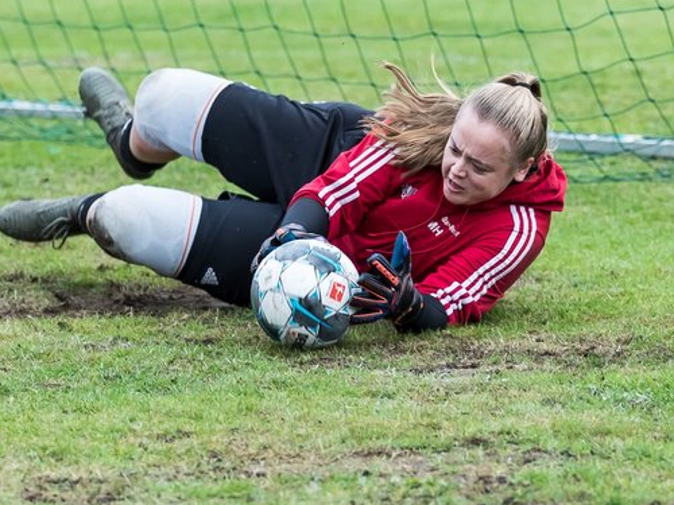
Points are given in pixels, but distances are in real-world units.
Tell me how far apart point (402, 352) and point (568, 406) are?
1.27 meters

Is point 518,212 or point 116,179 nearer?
point 518,212

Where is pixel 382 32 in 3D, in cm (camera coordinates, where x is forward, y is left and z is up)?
(2423, -28, 135)

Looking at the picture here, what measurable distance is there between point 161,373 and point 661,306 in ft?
6.42

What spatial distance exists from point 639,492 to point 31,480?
1303mm

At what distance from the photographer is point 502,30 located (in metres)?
24.5

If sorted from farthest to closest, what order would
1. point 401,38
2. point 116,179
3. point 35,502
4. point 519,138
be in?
point 401,38 > point 116,179 > point 519,138 > point 35,502

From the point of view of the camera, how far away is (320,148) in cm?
1179

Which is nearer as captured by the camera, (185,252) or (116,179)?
(185,252)

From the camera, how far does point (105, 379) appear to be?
32.7 ft

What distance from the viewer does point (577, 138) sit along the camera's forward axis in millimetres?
16439

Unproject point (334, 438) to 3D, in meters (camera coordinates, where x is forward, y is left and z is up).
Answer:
(8.82, 0.00, -0.42)

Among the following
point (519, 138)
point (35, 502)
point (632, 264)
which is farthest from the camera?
point (632, 264)

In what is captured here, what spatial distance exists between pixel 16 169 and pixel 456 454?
7.83m

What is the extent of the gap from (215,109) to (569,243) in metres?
1.88

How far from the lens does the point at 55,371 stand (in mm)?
10122

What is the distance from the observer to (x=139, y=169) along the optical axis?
13.0 metres

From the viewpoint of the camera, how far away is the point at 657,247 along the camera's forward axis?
1312 cm

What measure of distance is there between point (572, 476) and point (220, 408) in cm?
138

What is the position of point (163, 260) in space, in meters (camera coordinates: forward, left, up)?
(11.35, 0.50, -0.02)

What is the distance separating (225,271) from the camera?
11310 millimetres

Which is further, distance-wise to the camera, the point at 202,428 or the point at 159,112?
the point at 159,112

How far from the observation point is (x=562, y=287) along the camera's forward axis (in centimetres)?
1208
